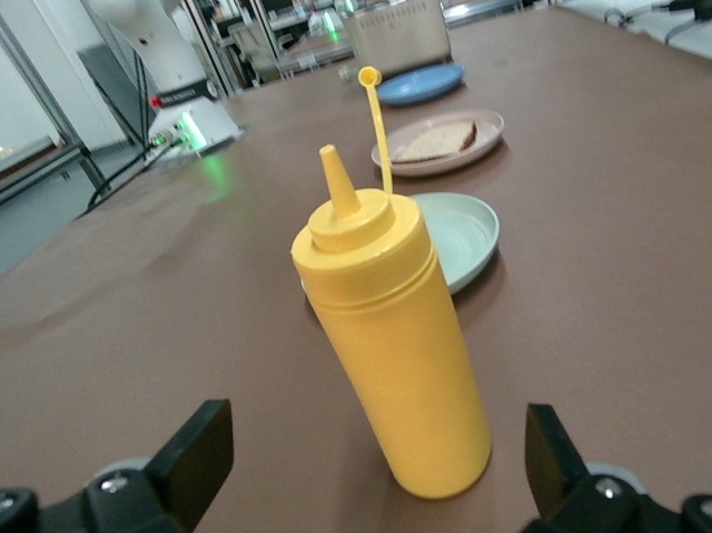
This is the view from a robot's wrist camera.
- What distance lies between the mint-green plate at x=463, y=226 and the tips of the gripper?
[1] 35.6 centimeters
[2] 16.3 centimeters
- 1
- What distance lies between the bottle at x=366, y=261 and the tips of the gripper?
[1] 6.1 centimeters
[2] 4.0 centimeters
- 1
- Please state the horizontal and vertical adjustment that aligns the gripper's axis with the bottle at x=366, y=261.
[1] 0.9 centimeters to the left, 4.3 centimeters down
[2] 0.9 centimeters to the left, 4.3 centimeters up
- 2
